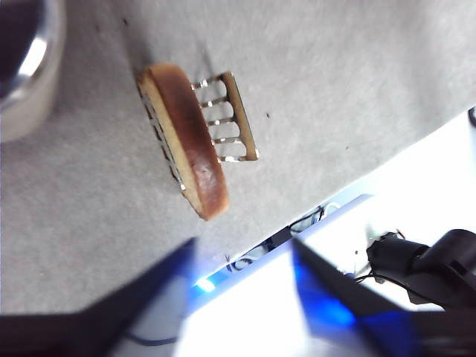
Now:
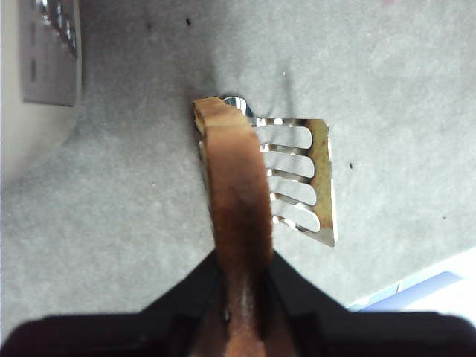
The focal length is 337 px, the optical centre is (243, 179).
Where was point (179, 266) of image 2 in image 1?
[151, 205]
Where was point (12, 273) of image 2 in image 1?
[22, 222]
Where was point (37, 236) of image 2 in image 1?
[38, 192]
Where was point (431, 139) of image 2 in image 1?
[324, 89]
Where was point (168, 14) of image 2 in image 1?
[109, 17]
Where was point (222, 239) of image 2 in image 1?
moved
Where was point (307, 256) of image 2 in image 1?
[248, 188]
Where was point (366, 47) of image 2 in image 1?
[260, 26]
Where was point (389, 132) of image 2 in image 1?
[291, 87]
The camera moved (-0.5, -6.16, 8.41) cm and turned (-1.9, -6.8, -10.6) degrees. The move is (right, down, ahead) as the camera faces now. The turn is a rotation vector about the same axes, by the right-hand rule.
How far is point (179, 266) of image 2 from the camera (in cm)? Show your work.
In image 1: (151, 205)
Lens distortion: small
With the camera's turn undone = (151, 205) rotated by (1.9, 6.8, 10.6) degrees = (191, 180)
Disparity in y = 180 − 266 = -86 px
Pixels from centre = 180 − 179 = 1 px
Depth = (focal length × move down − pixels from centre × move ahead) ÷ disparity = (337 × (-6.16) − 1 × 8.41) ÷ (-86) = (-2075.92 − 8.41) ÷ (-86) = -2084.33 ÷ (-86) = 24.2 cm
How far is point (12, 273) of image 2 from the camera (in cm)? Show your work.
In image 1: (22, 222)
Lens distortion: small
With the camera's turn undone = (22, 222) rotated by (1.9, 6.8, 10.6) degrees = (73, 173)
Disparity in y = 173 − 273 = -100 px
Pixels from centre = 173 − 179 = -6 px
Depth = (focal length × move down − pixels from centre × move ahead) ÷ disparity = (337 × (-6.16) − (-6) × 8.41) ÷ (-100) = (-2075.92 − (-50.46)) ÷ (-100) = -2025.46 ÷ (-100) = 20.3 cm
